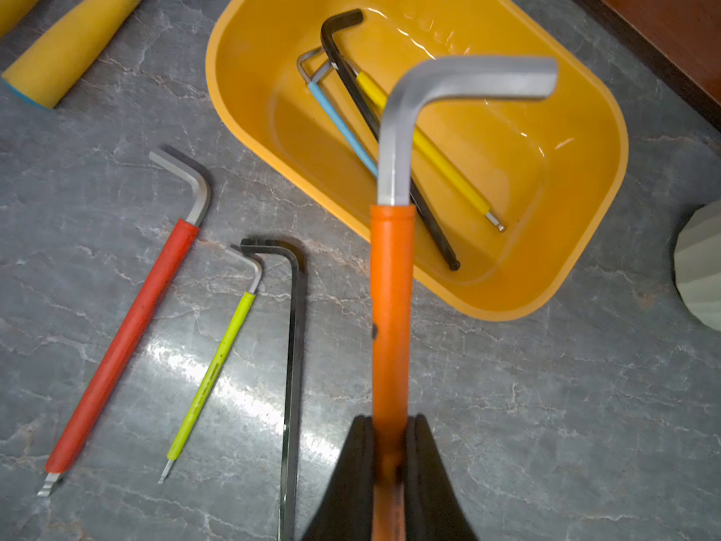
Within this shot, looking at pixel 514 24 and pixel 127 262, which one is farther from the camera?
pixel 127 262

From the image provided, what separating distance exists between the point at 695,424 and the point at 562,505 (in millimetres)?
141

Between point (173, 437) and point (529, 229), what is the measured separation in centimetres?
30.9

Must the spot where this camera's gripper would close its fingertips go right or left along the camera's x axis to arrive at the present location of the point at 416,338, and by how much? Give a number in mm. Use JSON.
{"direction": "right", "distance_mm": 37}

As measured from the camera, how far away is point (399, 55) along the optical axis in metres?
0.24

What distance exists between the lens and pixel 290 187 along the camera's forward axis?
239 millimetres

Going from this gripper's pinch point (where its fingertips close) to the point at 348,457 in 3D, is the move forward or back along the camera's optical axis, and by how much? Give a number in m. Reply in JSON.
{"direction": "back", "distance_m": 0.028}

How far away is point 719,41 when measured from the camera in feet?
0.77

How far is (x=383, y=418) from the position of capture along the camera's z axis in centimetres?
7.9

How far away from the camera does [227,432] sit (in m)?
0.24

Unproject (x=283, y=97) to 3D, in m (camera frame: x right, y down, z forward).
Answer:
(-0.058, -0.124, 0.235)

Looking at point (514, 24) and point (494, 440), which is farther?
point (494, 440)

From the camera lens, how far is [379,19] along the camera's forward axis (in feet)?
0.78

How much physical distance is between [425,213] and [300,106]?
0.406 feet

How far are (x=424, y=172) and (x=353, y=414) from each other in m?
0.18

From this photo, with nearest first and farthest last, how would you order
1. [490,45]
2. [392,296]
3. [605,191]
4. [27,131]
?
[392,296] < [605,191] < [490,45] < [27,131]

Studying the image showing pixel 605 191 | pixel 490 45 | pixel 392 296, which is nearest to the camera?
pixel 392 296

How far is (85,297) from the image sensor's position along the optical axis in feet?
0.77

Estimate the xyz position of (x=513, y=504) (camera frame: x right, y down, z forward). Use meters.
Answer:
(0.126, 0.179, 0.242)

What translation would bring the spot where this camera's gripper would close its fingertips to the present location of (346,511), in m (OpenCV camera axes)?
(-0.010, -0.010, -0.042)

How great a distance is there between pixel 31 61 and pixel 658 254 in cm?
49.1

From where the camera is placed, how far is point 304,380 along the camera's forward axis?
23.7cm

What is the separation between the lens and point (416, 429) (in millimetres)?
75

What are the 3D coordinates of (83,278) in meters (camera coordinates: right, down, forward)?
(-0.198, 0.005, 0.234)

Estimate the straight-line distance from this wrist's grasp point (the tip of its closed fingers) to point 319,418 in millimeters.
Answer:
157

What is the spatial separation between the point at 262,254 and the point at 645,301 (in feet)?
1.07
